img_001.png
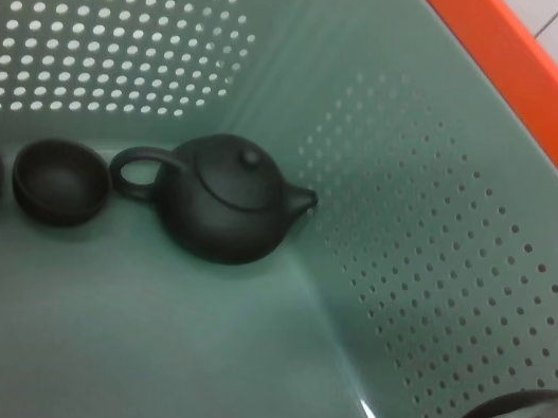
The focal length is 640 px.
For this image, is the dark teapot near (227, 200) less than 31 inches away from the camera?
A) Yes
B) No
A
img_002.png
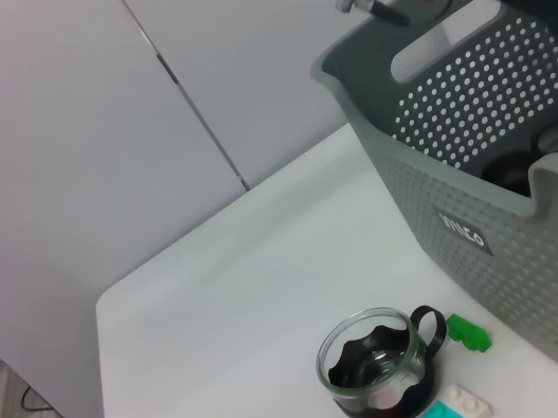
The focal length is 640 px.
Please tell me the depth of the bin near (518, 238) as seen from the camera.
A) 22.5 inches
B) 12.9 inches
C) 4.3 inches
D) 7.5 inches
B
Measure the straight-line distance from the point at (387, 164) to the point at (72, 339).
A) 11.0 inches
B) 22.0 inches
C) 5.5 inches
B
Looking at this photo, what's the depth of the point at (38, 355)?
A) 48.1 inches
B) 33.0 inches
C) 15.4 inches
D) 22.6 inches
B
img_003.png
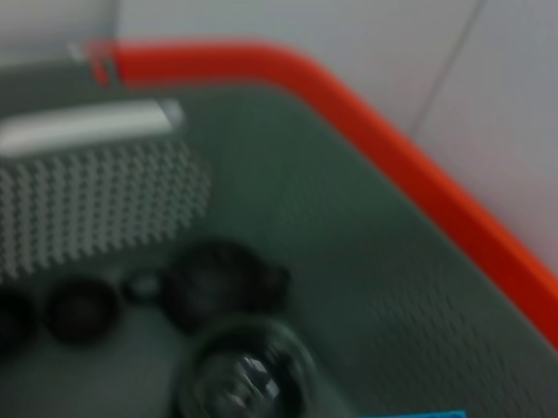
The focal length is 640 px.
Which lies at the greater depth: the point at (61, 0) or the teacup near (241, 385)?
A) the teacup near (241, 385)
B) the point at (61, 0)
B
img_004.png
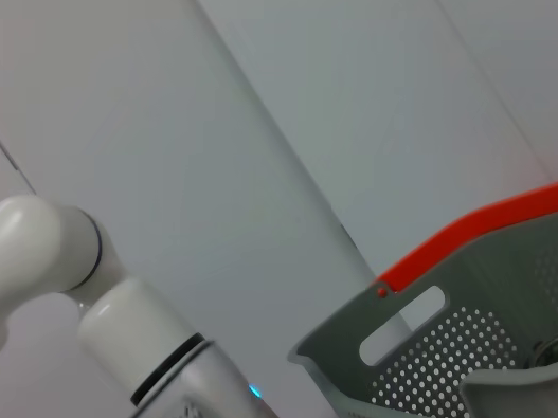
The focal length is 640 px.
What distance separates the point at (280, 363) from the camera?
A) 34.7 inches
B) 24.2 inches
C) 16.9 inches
A
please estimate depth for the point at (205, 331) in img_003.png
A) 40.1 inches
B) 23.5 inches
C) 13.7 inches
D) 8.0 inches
C
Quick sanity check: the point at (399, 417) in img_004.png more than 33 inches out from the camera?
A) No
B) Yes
A
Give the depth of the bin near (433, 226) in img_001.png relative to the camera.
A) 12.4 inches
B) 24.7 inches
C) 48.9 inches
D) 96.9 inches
A
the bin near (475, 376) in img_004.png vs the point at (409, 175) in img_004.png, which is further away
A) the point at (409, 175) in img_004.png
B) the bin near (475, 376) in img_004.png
A
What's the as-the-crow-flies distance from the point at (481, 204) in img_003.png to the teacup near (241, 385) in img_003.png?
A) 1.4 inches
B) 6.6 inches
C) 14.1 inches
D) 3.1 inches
B
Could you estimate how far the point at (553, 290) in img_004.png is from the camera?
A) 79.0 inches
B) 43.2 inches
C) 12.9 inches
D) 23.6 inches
D
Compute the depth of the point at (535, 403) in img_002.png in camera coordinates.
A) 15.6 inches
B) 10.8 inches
A
